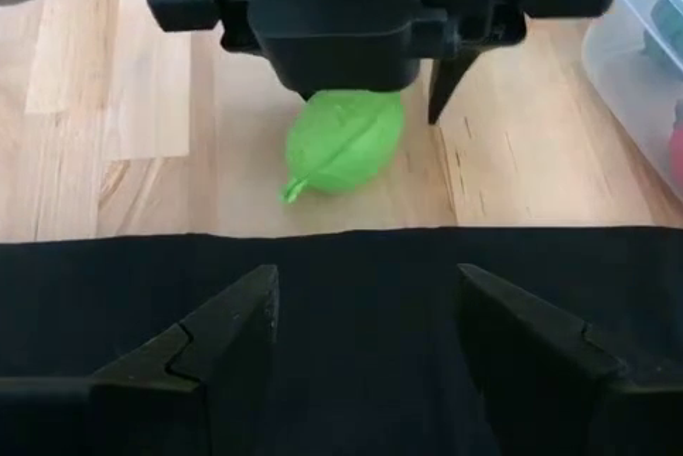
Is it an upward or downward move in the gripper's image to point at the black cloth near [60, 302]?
Down
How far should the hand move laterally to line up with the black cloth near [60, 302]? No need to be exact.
Left: 0.13 m
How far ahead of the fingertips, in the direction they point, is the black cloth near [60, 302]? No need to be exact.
About 0.07 m
